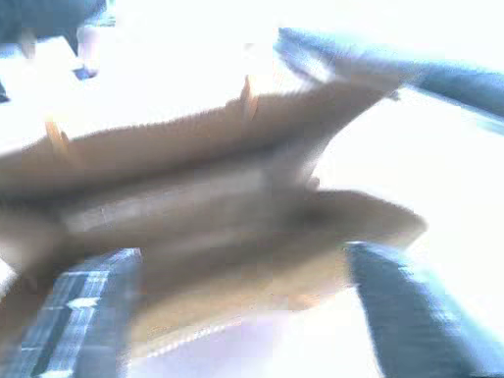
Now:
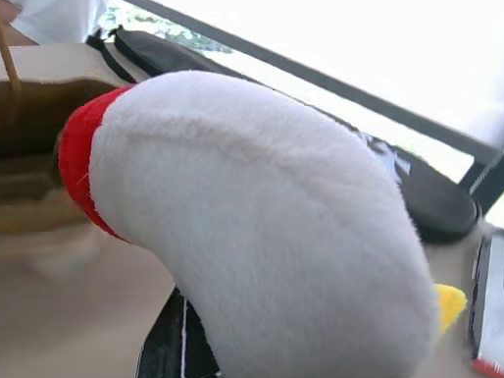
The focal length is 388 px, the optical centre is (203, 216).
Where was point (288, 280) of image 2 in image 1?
out of view
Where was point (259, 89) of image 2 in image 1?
moved
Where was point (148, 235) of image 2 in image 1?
moved
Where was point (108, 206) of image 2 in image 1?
moved
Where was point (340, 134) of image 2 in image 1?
moved
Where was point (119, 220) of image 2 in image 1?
moved
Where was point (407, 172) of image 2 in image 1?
out of view
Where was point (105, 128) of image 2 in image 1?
moved
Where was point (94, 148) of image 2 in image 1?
moved
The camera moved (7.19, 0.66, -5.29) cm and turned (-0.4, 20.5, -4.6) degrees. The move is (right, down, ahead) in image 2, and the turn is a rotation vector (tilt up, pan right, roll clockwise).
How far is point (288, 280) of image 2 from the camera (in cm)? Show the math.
Same point in image 1: out of view, so can't triangulate
Estimated depth ≈ 5.2 cm
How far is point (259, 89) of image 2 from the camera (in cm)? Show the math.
Same point in image 1: it moved, so can't triangulate
Estimated depth ≈ 6.3 cm
